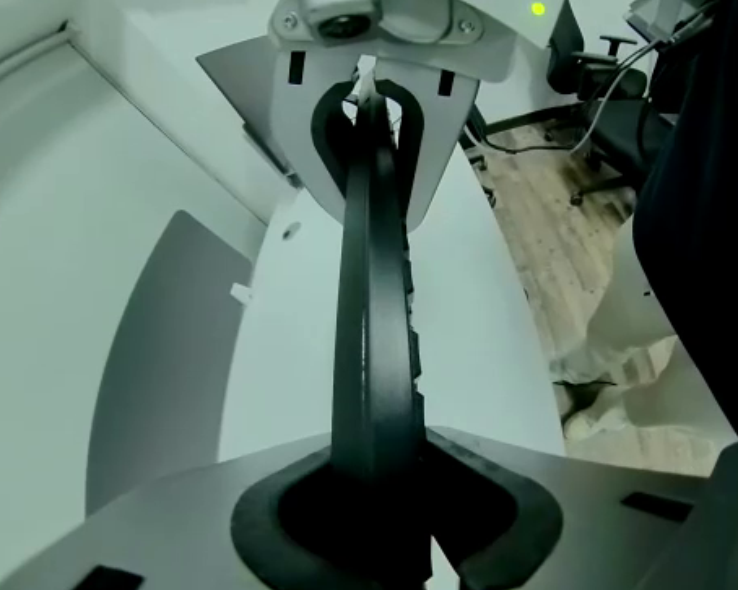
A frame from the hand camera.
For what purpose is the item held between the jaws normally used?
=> It is normally used for typing text and commands into a computer.
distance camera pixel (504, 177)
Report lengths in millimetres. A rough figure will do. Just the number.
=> 1333
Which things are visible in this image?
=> A gripper, a black keyboard, a white table, a grey panel, cables, office chairs and a wooden floor are visible.
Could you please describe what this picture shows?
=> The picture shows a gripper holding a black keyboard edge-on above a white table, with office chairs on a wooden floor in the background.
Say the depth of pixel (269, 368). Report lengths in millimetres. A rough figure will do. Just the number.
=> 477
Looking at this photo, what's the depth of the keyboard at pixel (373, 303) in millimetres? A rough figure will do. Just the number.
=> 98
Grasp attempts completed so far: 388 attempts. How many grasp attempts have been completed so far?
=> A total of 388 attempts have been completed so far.
